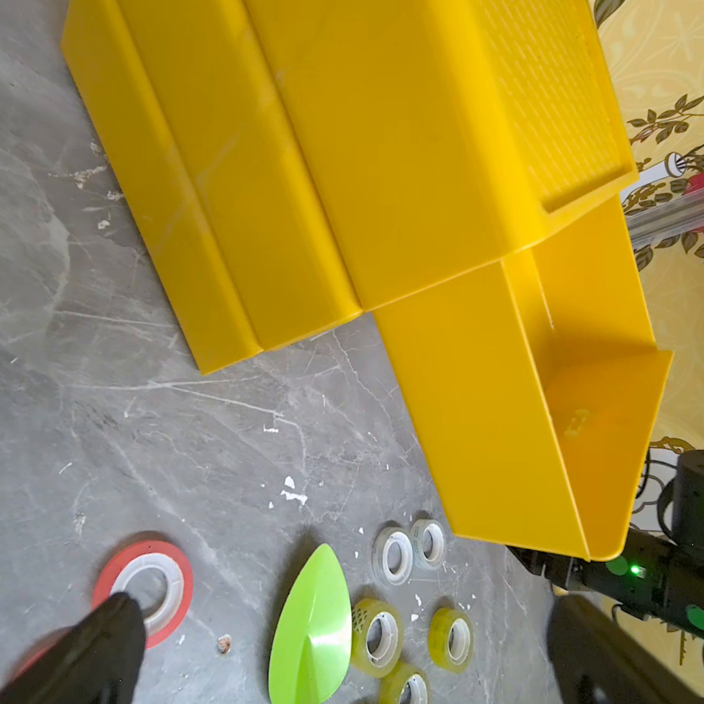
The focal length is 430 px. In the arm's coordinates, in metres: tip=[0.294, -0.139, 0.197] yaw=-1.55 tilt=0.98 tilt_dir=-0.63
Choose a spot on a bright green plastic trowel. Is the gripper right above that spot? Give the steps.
Bright green plastic trowel: at (308, 660)
Where the gripper would land: (100, 546)
Gap right in the picture ≈ 0.141 m
Gap up in the picture ≈ -0.081 m
Picture right, in the arm's axes = (cos(yaw), sin(yaw)) = (cos(-1.55), sin(-1.55)) = (0.021, -1.000)
Picture up, in the arm's axes = (-sin(yaw), cos(yaw)) = (1.000, 0.021)
Move = gap right * picture right + gap up * picture up = 0.141 * (0.021, -1.000) + (-0.081) * (1.000, 0.021) = (-0.078, -0.143) m
Goal = tip + move = (0.294, -0.139) + (-0.078, -0.143) = (0.216, -0.282) m
Distance to move = sqrt((-0.078)^2 + (-0.143)^2) = 0.163 m
Lined up (within 0.02 m)? 0.163 >= 0.02, so no
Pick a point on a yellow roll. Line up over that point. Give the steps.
Yellow roll: at (450, 641)
Where the gripper would land: (100, 546)
Gap right in the picture ≈ 0.313 m
Gap up in the picture ≈ -0.103 m
Picture right, in the arm's axes = (cos(yaw), sin(yaw)) = (cos(-1.55), sin(-1.55)) = (0.021, -1.000)
Picture up, in the arm's axes = (-sin(yaw), cos(yaw)) = (1.000, 0.021)
Move = gap right * picture right + gap up * picture up = 0.313 * (0.021, -1.000) + (-0.103) * (1.000, 0.021) = (-0.096, -0.315) m
Goal = tip + move = (0.294, -0.139) + (-0.096, -0.315) = (0.198, -0.454) m
Distance to move = sqrt((-0.096)^2 + (-0.315)^2) = 0.329 m
Already lined up (within 0.02 m)? 0.329 >= 0.02, so no
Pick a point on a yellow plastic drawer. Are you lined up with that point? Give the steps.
Yellow plastic drawer: at (532, 365)
Where the gripper would land: (100, 546)
Gap right in the picture ≈ 0.068 m
Gap up in the picture ≈ 0.063 m
Picture right, in the arm's axes = (cos(yaw), sin(yaw)) = (cos(-1.55), sin(-1.55)) = (0.021, -1.000)
Picture up, in the arm's axes = (-sin(yaw), cos(yaw)) = (1.000, 0.021)
Move = gap right * picture right + gap up * picture up = 0.068 * (0.021, -1.000) + 0.063 * (1.000, 0.021) = (0.064, -0.067) m
Goal = tip + move = (0.294, -0.139) + (0.064, -0.067) = (0.358, -0.206) m
Distance to move = sqrt(0.064^2 + (-0.067)^2) = 0.093 m
Lined up (within 0.02 m)? 0.093 >= 0.02, so no
